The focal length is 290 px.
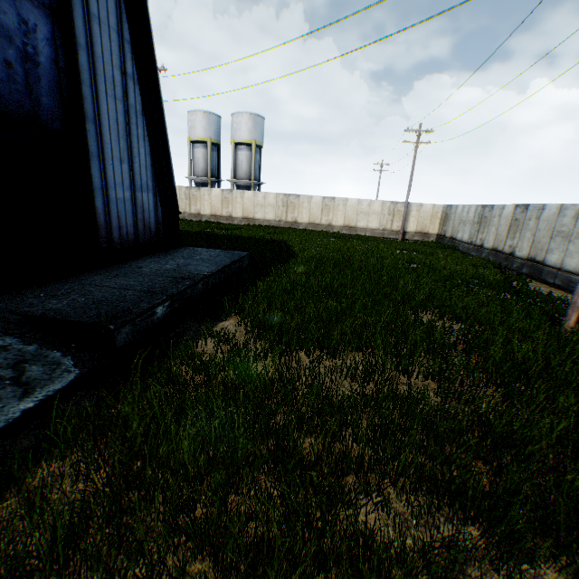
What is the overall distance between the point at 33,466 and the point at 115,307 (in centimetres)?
338

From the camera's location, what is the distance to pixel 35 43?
6.44 meters

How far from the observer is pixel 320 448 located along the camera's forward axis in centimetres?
367

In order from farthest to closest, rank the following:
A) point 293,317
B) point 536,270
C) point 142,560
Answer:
point 536,270 → point 293,317 → point 142,560

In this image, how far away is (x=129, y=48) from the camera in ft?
30.1

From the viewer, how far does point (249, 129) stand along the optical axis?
3475cm

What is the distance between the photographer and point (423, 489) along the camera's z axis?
2916mm

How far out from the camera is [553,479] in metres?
2.97

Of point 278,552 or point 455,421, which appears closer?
point 278,552

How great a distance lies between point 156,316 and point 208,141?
3597cm

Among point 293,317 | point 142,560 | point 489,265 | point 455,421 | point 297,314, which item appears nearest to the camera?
point 142,560

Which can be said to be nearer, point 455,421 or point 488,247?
point 455,421

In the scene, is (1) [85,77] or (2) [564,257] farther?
(2) [564,257]

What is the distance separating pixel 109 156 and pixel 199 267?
4256 millimetres

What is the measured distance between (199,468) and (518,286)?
14464mm

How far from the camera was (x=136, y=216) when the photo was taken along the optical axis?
10.4 metres

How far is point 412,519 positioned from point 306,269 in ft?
32.6

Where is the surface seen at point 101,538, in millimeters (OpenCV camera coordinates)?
(-1529, 2030, 2357)

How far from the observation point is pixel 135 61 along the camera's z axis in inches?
372

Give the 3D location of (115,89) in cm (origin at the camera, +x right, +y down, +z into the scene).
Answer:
(-529, -608, 879)

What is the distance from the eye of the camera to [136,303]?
610cm

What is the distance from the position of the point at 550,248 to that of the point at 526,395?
521 inches

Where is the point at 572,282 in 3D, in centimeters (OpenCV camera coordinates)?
(1221, -29, 1250)
